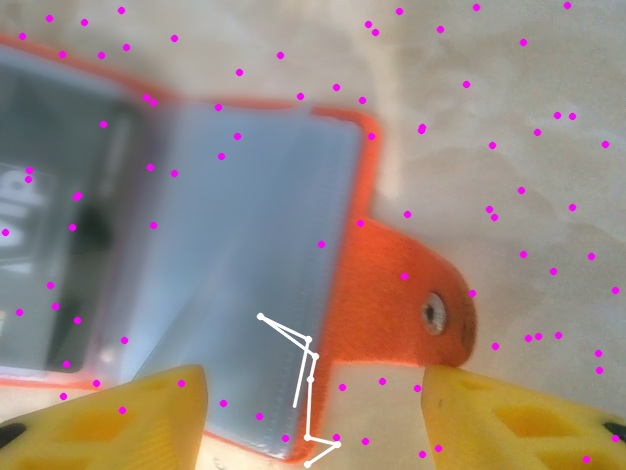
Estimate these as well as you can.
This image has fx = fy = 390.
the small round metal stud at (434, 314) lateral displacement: Right 0.032 m
